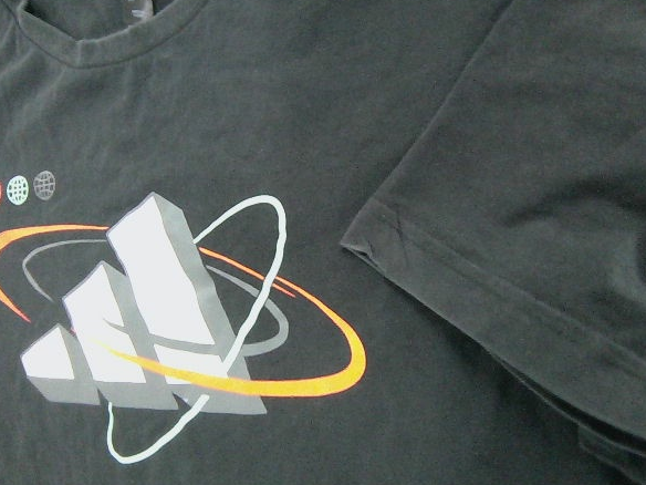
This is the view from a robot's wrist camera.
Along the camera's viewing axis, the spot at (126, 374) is 27.7 cm out.
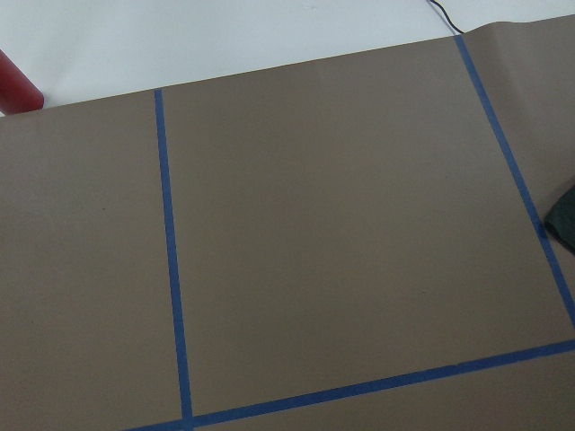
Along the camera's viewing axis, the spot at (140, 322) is 44.1 cm out.
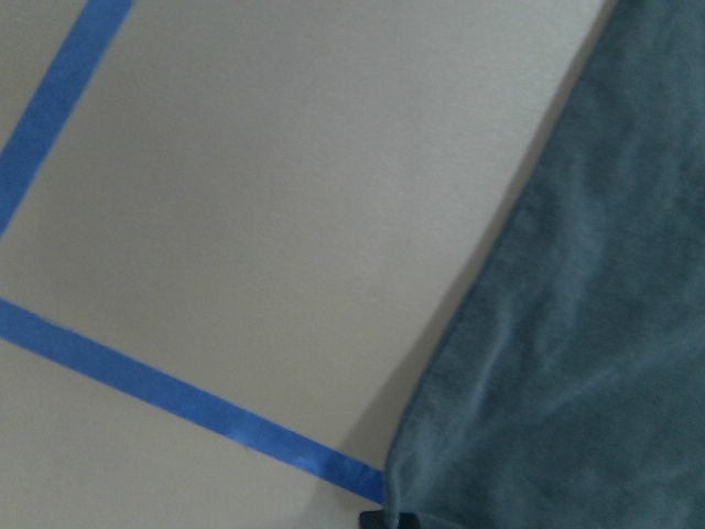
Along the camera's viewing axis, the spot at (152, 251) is 14.4 cm out.
